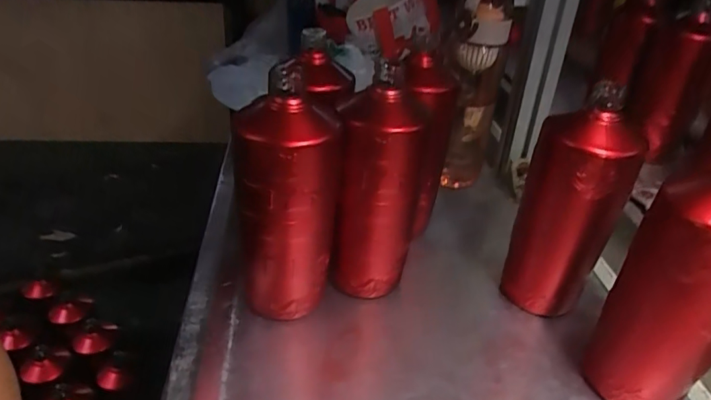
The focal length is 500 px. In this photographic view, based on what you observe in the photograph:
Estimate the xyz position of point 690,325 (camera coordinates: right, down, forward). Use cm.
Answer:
(22.7, 8.5, 33.9)

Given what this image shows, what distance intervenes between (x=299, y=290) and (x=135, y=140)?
1438mm

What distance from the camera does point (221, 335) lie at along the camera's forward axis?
421mm

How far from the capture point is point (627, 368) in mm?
382

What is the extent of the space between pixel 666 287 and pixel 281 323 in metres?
0.30

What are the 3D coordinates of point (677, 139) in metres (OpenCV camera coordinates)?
(0.483, -0.091, 0.749)

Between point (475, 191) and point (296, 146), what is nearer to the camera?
point (296, 146)

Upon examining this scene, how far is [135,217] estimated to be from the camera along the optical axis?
1.53 m

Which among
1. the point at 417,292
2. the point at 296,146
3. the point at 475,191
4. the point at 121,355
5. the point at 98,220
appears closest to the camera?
the point at 296,146

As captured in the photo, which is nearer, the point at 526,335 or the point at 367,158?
the point at 367,158

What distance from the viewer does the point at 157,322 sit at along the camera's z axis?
4.274 ft

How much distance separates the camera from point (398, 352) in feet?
1.40

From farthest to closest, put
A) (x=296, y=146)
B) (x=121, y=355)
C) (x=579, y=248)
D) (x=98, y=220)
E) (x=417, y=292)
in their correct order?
(x=98, y=220) → (x=121, y=355) → (x=417, y=292) → (x=579, y=248) → (x=296, y=146)

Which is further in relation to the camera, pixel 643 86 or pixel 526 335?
pixel 643 86

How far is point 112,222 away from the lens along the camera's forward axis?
5.026 feet

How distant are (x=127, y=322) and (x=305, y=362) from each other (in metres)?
1.07

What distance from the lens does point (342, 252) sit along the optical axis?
42.6cm

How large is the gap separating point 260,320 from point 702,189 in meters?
0.36

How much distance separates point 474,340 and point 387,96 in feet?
0.74

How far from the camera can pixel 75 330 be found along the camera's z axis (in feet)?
3.14

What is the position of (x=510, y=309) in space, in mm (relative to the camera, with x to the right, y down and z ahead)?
(151, 107, 486)

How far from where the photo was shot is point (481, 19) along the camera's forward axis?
25.08 inches

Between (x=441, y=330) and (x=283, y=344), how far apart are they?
14.1 cm
